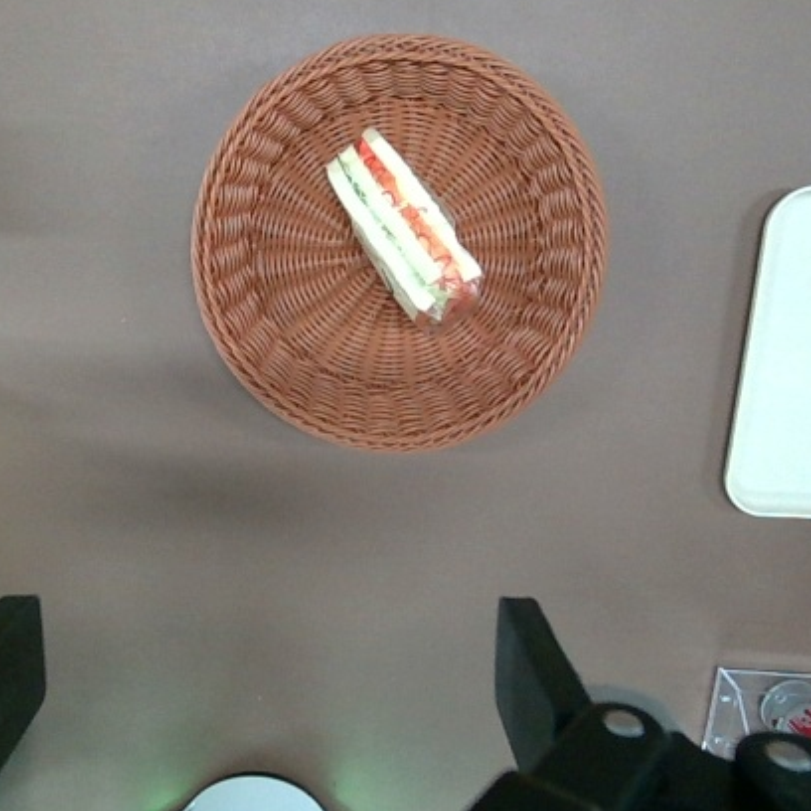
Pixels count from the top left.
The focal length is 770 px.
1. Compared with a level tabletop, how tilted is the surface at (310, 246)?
roughly 1°
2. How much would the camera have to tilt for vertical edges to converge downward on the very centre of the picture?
roughly 16°
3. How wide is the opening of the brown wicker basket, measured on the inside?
roughly 27 cm
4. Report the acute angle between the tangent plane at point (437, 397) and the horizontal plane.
roughly 47°
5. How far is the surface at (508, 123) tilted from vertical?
roughly 30°
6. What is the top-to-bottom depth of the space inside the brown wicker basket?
roughly 5 cm
